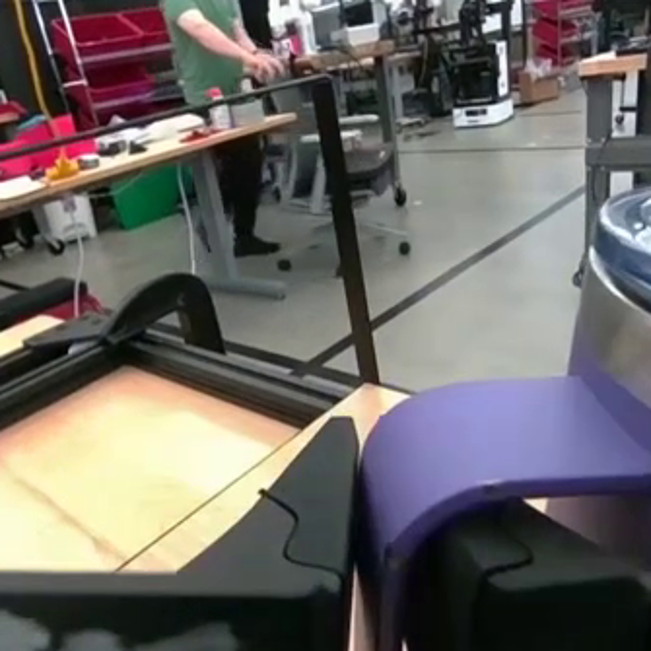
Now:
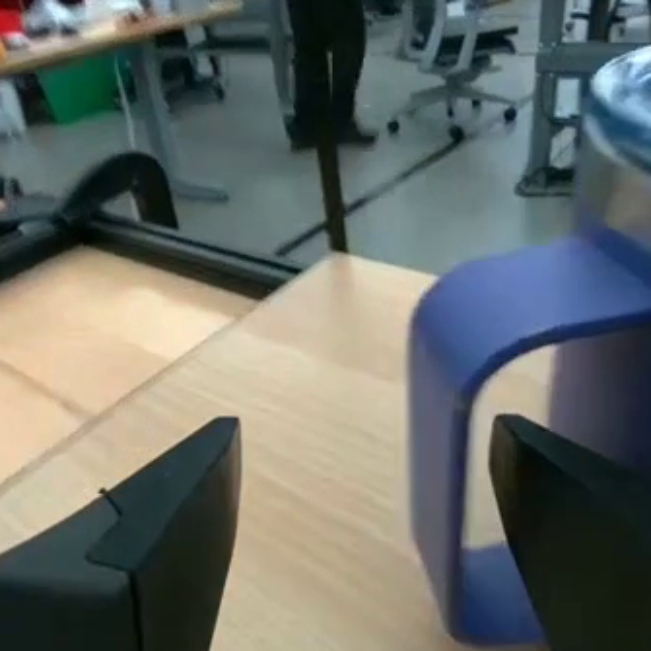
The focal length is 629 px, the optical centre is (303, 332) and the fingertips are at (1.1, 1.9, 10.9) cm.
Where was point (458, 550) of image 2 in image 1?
out of view
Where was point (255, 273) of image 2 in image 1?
[291, 399]
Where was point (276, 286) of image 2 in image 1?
[311, 415]
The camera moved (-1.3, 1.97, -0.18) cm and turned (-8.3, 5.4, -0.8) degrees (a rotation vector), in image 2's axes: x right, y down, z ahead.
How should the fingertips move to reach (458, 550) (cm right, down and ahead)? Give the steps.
Same point in image 1: out of view, so can't triangulate
Depth by eye: about 10.2 cm
Right of the camera = (x - centre x) * depth / focal length = (458 - 303) * 10.2 / 629 = 2.5 cm
Down from the camera = (y - centre y) * depth / focal length = (550 - 332) * 10.2 / 629 = 3.5 cm
Offset = (right, down, depth) - fingertips = (2.5, 3.5, 10.2) - (1.1, 1.9, 10.9) = (1.4, 1.6, -0.7) cm
If I closed now, would that point be between the fingertips? maybe
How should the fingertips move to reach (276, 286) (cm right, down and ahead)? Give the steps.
Same point in image 1: (311, 415)
Lens distortion: small
With the camera's turn undone = (311, 415) rotated by (8.3, -5.4, 0.8) degrees = (251, 323)
Shift in y = 323 - 286 = 37 px
Pixels from centre = 323 - 332 = -9 px
Depth = (focal length * move down - pixels from centre * move ahead) / shift = (629 * 1.97 - (-9) * (-0.18)) / 37 = (1239.13 - 1.62) / 37 = 1237.51 / 37 = 33.4 cm
Right of the camera = (x - centre x) * depth / focal length = (276 - 303) * 33.4 / 629 = -1.4 cm
Down from the camera = (y - centre y) * depth / focal length = (286 - 332) * 33.4 / 629 = -2.4 cm
Offset = (right, down, depth) - fingertips = (-1.4, -2.4, 33.4) - (1.1, 1.9, 10.9) = (-2.5, -4.3, 22.5) cm
If I closed now, would that point be between the fingertips? no
